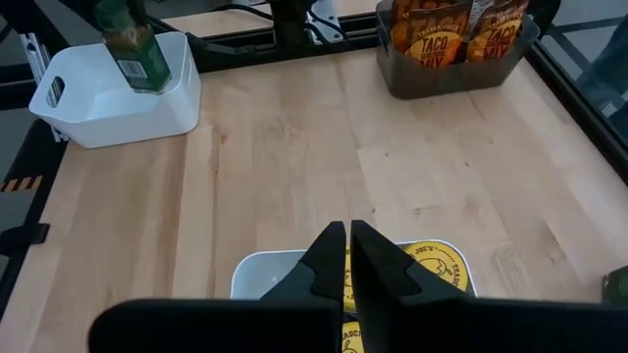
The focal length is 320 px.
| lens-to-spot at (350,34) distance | 54 cm |
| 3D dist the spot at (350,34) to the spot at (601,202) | 42 cm |
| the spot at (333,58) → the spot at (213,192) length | 30 cm |
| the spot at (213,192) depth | 41 cm |
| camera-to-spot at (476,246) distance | 35 cm |
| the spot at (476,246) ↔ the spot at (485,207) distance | 5 cm |
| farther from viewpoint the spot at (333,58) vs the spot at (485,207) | the spot at (333,58) |
